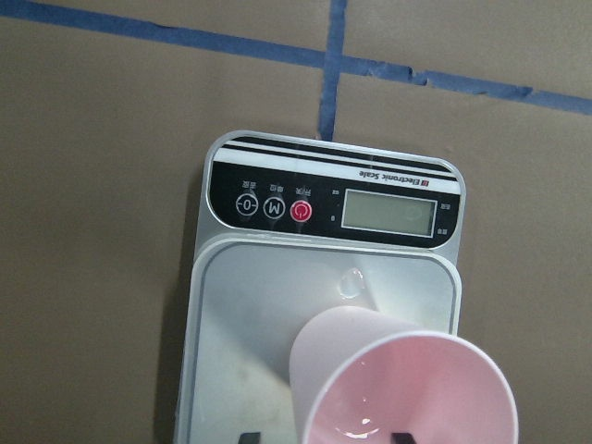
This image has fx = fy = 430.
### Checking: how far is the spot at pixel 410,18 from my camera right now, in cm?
25.6 cm

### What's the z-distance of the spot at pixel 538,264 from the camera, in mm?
281 mm

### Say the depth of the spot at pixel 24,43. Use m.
0.224 m

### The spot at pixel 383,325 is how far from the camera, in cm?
19.5 cm

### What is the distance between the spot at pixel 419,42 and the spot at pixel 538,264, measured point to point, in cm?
16.1 cm

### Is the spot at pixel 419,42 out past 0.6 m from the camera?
no

